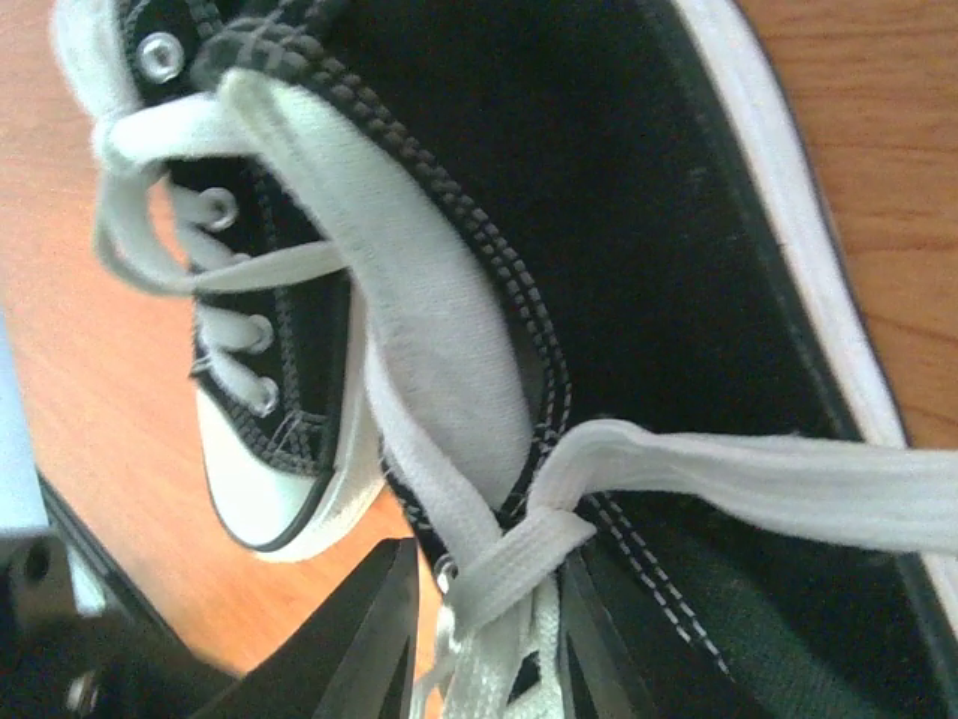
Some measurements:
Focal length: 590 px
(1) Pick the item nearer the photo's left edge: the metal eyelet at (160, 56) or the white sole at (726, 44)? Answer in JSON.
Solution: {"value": "the metal eyelet"}
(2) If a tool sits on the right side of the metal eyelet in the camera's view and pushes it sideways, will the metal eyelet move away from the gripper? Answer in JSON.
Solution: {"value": "yes"}
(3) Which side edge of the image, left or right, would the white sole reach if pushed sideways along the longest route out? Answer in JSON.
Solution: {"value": "left"}
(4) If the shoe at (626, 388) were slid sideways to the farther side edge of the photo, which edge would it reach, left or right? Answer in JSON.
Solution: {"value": "left"}
